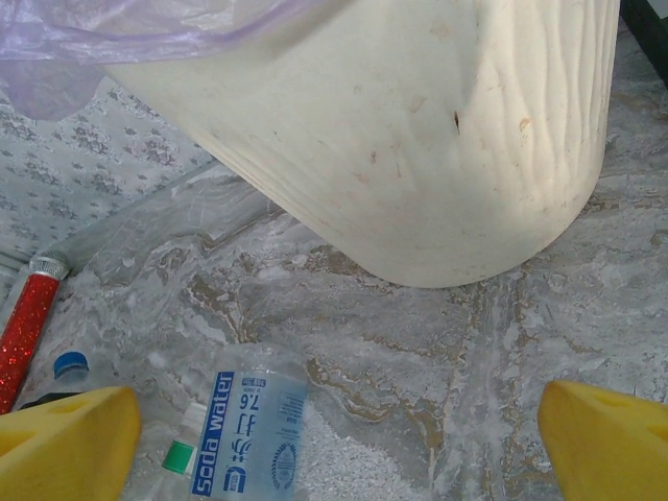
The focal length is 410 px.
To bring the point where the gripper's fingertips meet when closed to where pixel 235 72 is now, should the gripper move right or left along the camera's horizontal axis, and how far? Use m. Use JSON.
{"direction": "left", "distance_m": 0.031}

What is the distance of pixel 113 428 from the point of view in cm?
8.4

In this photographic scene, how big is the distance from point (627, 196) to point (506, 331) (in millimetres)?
114

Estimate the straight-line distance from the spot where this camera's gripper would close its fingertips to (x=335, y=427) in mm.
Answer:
210

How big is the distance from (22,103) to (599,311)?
0.297 metres

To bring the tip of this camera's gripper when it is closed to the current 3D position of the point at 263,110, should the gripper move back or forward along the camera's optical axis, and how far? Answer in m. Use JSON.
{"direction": "forward", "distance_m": 0.045}

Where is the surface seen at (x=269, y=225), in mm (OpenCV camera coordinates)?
(-68, -26, 422)

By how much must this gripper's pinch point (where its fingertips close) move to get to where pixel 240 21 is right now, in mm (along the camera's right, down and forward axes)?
(-25, -94, 11)

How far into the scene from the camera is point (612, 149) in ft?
0.894

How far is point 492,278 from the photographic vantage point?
0.275 metres

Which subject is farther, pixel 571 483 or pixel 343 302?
pixel 343 302

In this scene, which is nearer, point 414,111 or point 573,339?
point 414,111

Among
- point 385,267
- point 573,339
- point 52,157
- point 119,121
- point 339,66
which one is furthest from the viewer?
point 52,157

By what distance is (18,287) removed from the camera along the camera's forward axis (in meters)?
0.692

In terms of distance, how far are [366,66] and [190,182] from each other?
47.8 cm

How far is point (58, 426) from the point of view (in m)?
0.071

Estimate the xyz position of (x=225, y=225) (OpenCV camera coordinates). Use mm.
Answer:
(-124, -28, 461)

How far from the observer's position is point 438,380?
10.33 inches

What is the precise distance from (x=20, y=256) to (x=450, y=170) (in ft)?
2.837

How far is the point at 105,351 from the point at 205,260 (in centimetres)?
16.3

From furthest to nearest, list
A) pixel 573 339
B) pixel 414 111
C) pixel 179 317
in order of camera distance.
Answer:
pixel 179 317, pixel 573 339, pixel 414 111

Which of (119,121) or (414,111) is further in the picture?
(119,121)

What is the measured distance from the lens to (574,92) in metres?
0.173

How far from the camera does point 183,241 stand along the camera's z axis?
49.3 centimetres

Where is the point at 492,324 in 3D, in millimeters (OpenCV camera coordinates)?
(101, 47, 261)

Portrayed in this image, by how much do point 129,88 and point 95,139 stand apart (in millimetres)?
469

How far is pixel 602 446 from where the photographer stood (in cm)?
7.3
